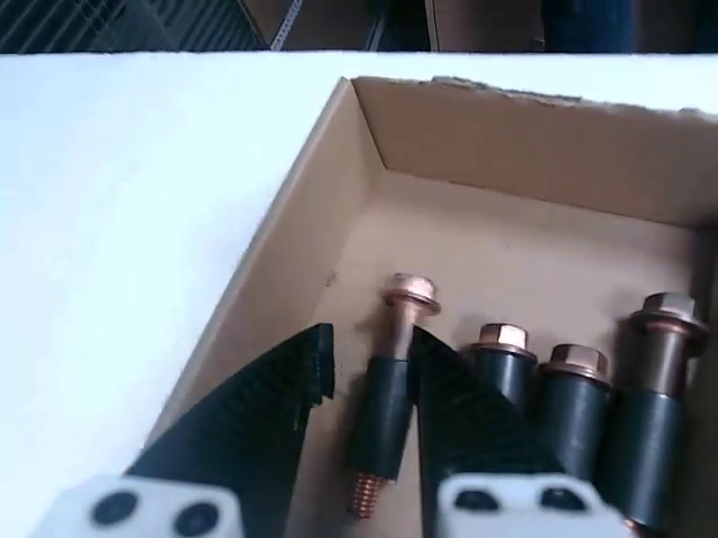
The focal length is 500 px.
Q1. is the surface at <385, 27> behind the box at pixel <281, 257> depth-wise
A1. Yep

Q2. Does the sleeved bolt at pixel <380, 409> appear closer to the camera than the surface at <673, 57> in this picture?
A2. Yep

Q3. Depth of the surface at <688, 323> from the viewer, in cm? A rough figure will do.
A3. 14

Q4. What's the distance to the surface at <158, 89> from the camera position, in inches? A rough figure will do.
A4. 11

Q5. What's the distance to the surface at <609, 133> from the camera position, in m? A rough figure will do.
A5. 0.15

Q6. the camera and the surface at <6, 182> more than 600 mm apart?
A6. Nope

